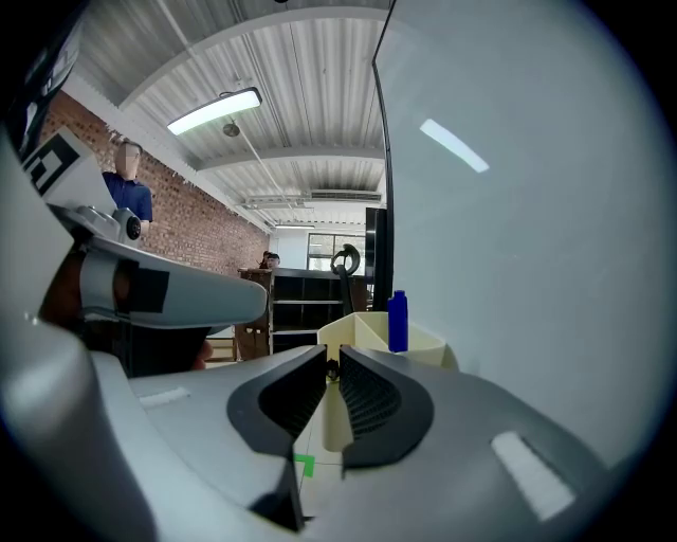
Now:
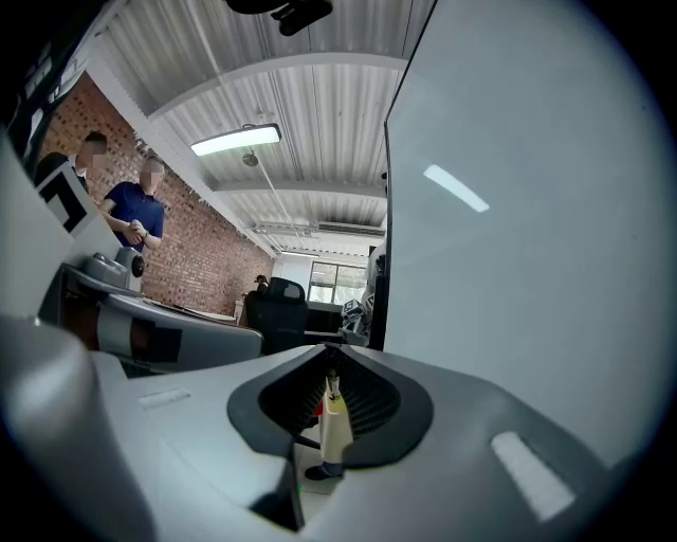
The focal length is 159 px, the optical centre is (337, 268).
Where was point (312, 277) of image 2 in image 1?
[309, 250]
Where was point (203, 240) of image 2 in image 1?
[193, 223]
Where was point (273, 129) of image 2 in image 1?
[252, 93]
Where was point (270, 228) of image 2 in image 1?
[261, 202]
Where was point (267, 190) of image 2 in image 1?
[252, 161]
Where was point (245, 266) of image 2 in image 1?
[240, 244]
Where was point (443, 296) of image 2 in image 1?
[476, 192]
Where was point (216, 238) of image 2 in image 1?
[206, 219]
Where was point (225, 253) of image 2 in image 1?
[218, 233]
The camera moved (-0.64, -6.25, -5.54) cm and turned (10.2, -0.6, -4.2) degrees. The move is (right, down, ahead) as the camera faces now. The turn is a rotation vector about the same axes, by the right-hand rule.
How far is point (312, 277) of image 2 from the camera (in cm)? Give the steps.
Same point in image 1: (309, 250)
Lens distortion: small
With the camera's turn undone = (309, 250) rotated by (-10.2, 0.6, 4.2) degrees = (311, 276)
Disparity in x = 311 - 312 = -1 px, too small to triangulate
Depth ≈ 441.9 cm
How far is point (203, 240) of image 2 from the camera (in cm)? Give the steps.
Same point in image 1: (193, 223)
Lens distortion: too large to triangulate
Depth ≈ 236.1 cm
